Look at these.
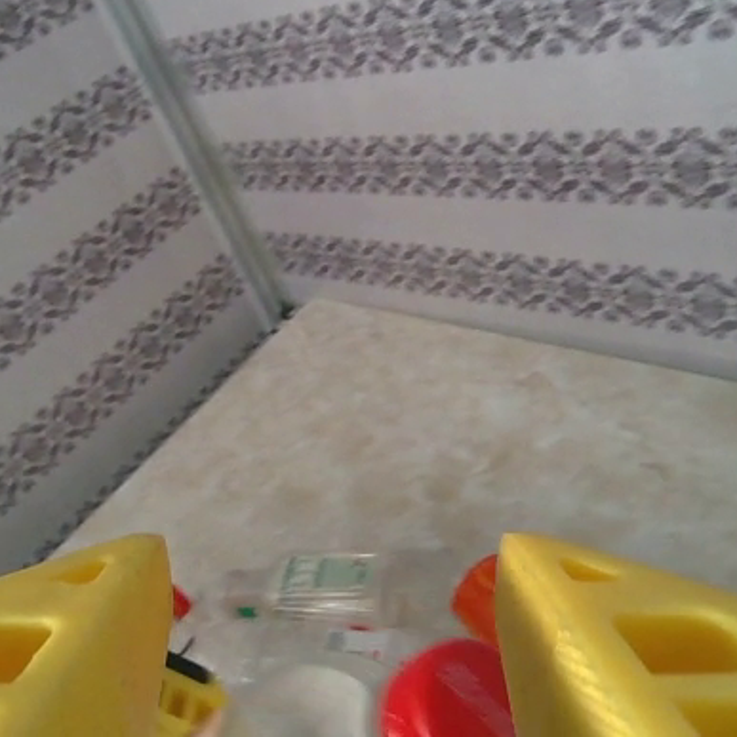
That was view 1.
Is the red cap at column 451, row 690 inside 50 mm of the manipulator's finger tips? no
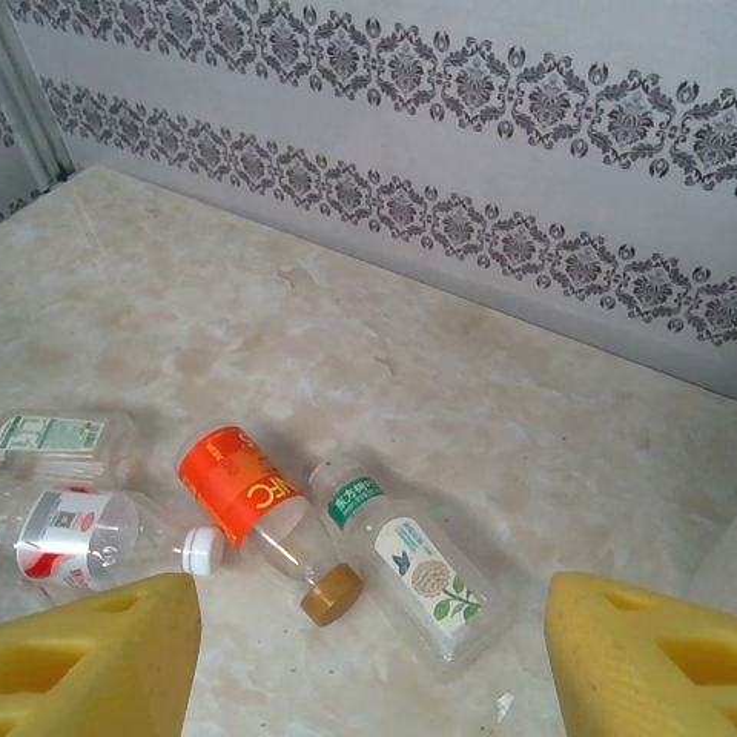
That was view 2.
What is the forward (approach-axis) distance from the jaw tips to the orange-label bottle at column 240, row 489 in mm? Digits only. 265
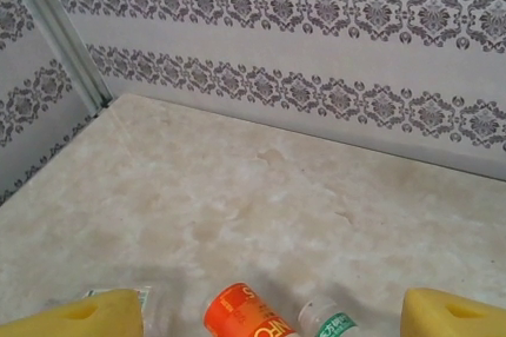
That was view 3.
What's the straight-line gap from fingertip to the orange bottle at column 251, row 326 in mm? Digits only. 361
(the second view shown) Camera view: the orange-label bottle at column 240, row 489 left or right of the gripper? left
